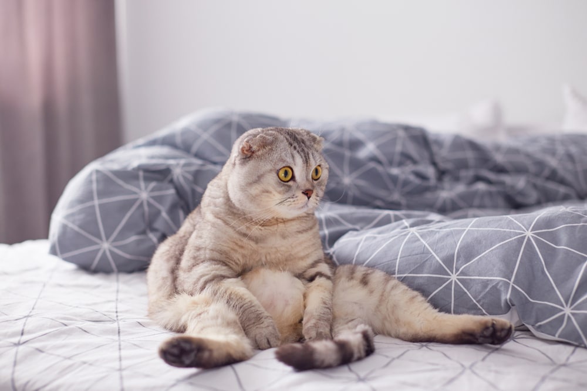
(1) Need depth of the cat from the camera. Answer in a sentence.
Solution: Along the camera's viewing axis, the cat is 798 mm out.
